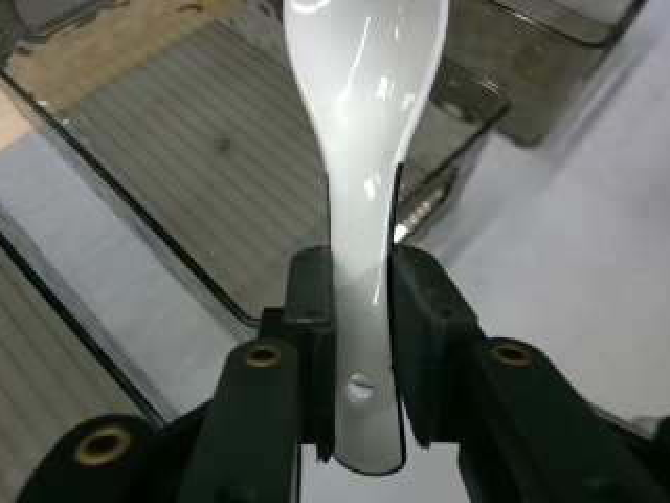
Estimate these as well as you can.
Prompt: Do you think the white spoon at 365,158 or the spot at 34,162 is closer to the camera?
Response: The white spoon at 365,158

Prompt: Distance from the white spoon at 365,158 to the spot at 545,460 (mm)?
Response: 62 mm

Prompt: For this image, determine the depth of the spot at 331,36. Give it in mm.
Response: 94 mm

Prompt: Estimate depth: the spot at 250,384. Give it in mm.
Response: 61 mm

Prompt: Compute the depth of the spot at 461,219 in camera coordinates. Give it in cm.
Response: 26.4 cm

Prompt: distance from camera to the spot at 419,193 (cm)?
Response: 18.1 cm

